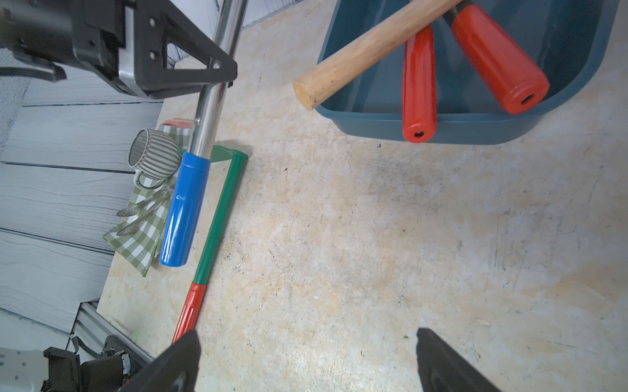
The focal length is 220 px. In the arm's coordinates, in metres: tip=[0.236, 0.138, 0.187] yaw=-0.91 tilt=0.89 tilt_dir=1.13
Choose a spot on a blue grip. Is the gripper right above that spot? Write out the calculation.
Blue grip: at (180, 229)
Where the gripper would land: (389, 302)
Gap right in the picture ~ -0.155 m
Gap up in the picture ~ 0.062 m
Picture right, in the arm's axes = (cos(yaw), sin(yaw)) = (cos(-0.91), sin(-0.91)) = (0.614, -0.790)
Picture up, in the arm's axes = (-sin(yaw), cos(yaw)) = (0.790, 0.614)
Move = gap right * picture right + gap up * picture up = -0.155 * (0.614, -0.790) + 0.062 * (0.790, 0.614) = (-0.046, 0.161) m
Target = tip + move = (0.236, 0.138) + (-0.046, 0.161) = (0.190, 0.299) m
Length of the move = sqrt((-0.046)**2 + 0.161**2) = 0.167 m
Lined up (within 0.02 m)? 0.167 >= 0.02, so no
